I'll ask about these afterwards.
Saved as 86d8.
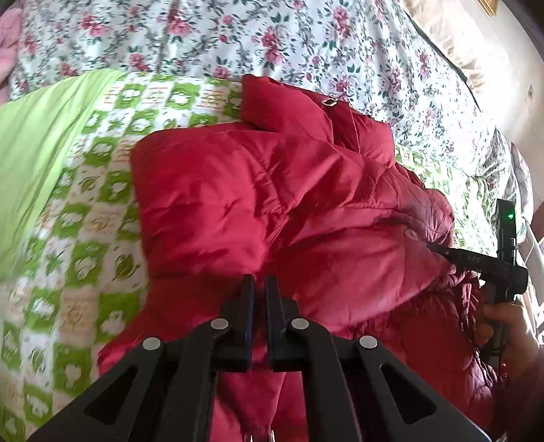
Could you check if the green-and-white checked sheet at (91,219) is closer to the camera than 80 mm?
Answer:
No.
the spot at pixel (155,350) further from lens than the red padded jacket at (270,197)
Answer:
No.
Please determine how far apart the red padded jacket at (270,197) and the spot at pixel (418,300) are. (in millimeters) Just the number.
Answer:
199
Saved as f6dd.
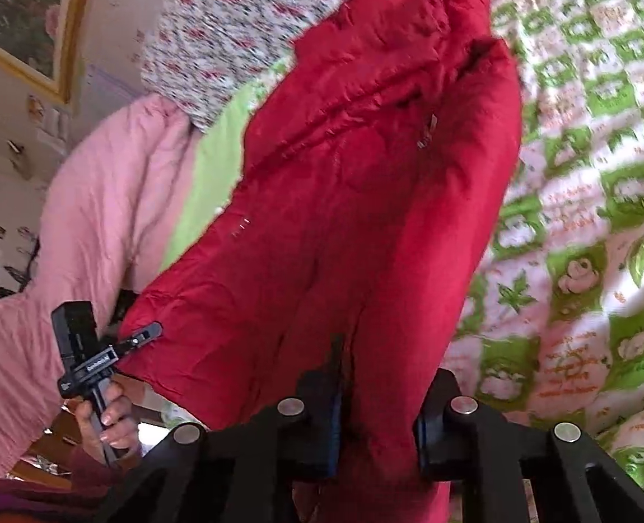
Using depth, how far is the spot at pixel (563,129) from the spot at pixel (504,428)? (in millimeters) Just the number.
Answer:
214
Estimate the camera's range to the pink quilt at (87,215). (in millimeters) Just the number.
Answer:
770
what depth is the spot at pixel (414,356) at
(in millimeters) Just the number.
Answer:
92
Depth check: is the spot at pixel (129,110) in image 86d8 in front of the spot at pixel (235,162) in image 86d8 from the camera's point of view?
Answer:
No.
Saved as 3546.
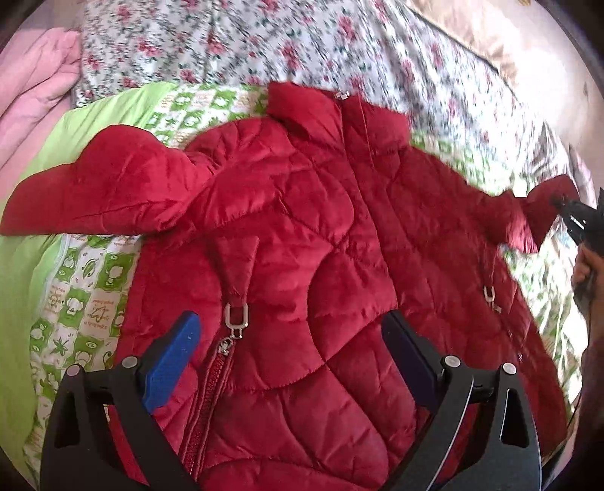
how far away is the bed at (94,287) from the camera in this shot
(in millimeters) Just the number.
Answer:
177
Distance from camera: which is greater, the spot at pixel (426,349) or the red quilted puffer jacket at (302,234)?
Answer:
red quilted puffer jacket at (302,234)
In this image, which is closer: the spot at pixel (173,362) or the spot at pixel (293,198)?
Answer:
spot at pixel (173,362)
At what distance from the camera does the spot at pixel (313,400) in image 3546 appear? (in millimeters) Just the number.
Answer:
135
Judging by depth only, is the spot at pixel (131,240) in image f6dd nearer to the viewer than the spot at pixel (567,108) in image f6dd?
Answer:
No.
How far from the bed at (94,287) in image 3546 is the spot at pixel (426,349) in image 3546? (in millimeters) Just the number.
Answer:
278
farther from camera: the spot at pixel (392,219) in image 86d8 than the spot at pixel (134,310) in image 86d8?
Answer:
Yes.
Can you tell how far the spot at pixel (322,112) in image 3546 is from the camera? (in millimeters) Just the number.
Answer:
322
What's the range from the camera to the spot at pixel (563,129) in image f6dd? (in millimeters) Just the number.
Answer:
182
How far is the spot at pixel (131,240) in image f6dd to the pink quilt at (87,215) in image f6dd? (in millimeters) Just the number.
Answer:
152
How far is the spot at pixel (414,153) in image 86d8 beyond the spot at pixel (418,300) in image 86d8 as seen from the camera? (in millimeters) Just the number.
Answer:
214
